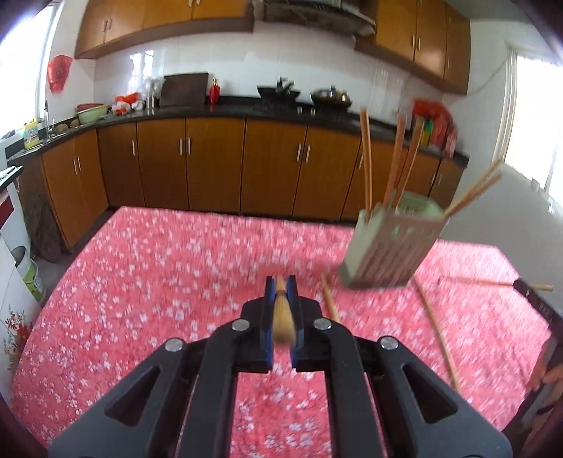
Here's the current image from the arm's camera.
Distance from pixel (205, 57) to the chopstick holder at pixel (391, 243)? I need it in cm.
Roughly 193.0 centimeters.
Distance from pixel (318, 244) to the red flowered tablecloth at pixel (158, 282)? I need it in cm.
Roughly 27.7 centimeters.
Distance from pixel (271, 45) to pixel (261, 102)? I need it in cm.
Roughly 56.2 centimeters.
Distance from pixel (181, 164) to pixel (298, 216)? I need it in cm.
Roughly 90.5 centimeters.
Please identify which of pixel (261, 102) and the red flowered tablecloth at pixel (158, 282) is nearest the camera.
The red flowered tablecloth at pixel (158, 282) is closest.
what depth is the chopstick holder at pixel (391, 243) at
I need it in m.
I'd say 0.261 meters.
